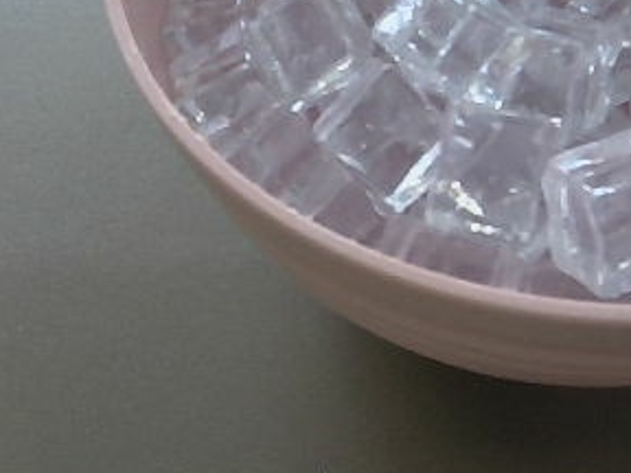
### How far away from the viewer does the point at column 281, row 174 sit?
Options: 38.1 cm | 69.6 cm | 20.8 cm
20.8 cm

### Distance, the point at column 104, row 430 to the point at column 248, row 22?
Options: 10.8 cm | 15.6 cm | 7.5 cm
10.8 cm

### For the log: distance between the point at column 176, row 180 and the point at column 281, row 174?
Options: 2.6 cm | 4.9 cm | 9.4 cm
9.4 cm

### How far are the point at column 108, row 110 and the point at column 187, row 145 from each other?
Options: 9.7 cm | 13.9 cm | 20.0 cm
13.9 cm

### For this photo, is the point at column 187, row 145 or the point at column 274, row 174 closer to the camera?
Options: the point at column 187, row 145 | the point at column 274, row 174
the point at column 187, row 145

